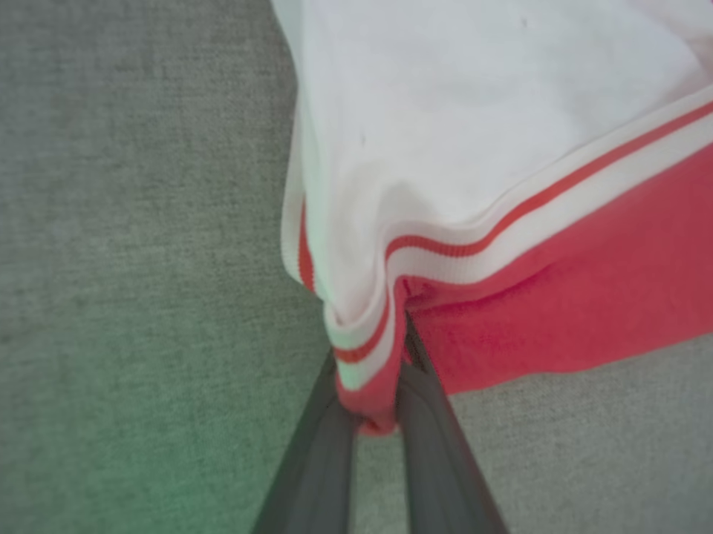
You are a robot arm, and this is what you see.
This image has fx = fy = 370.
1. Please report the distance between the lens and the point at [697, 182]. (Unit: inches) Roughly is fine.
4 in
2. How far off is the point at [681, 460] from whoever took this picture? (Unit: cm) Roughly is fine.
12 cm
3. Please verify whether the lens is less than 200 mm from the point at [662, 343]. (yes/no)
yes
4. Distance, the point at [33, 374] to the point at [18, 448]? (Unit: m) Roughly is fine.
0.02 m
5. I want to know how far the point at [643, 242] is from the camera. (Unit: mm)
102 mm
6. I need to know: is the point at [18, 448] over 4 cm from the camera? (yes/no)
yes
